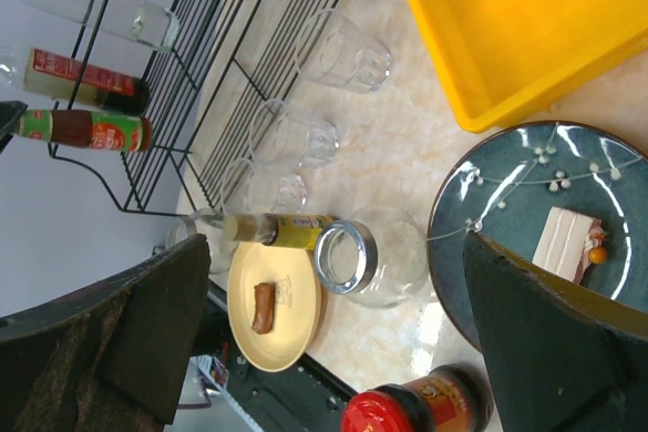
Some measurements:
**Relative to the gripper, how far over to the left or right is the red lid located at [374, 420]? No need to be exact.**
2 centimeters right.

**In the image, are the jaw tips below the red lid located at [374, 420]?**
No.

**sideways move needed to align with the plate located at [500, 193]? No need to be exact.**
14 centimeters right.

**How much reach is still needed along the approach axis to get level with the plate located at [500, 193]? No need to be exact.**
17 centimeters.

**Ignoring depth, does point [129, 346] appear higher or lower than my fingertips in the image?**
Lower.

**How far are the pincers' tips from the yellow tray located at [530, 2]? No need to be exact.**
37 centimeters.

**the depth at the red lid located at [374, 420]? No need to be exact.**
32 centimeters.

